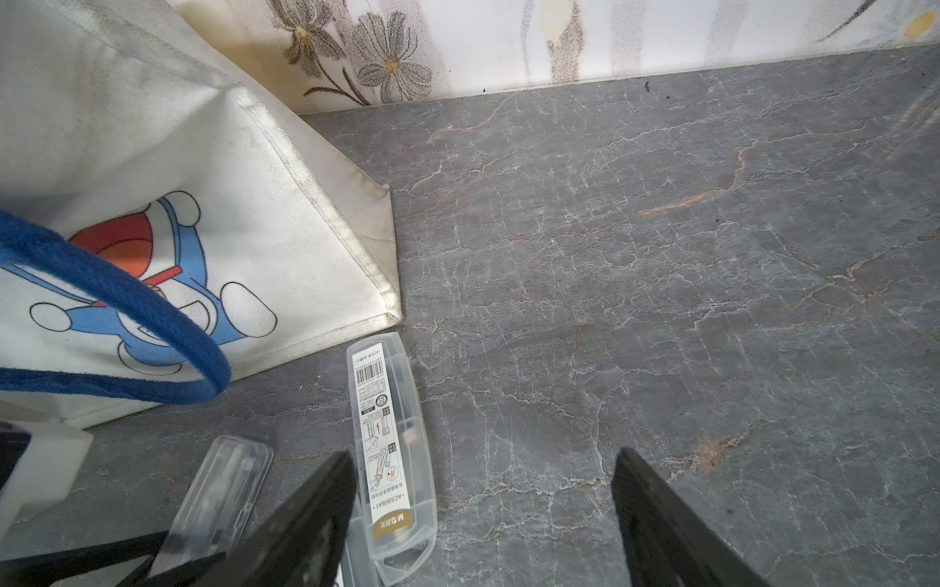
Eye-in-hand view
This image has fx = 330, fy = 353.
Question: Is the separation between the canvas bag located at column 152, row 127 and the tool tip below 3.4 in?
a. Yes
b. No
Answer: b.

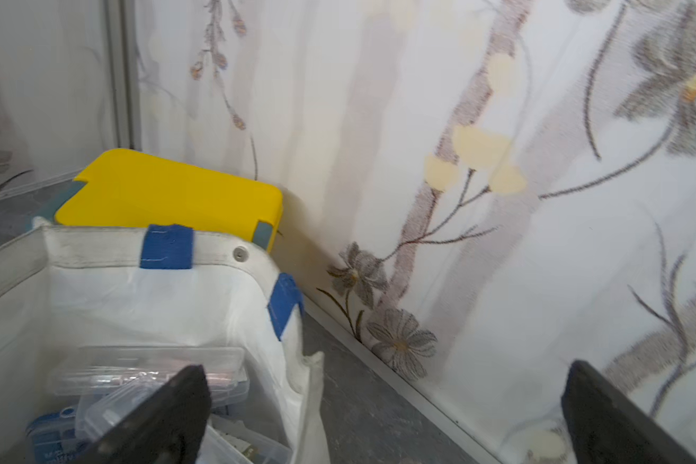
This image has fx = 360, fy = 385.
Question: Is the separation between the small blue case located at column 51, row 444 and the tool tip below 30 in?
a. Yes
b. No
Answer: a.

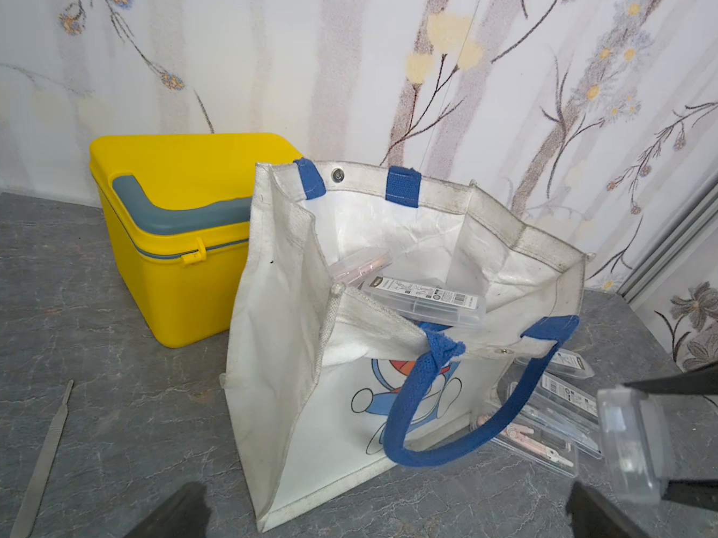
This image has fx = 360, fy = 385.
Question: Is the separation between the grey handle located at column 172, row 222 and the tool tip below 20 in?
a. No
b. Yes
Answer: b.

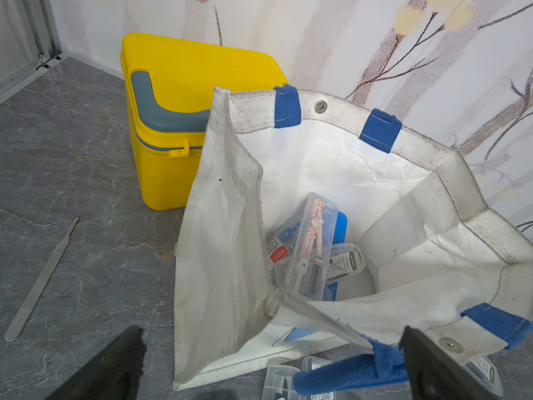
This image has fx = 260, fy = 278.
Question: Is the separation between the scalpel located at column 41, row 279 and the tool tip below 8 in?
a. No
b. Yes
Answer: a.

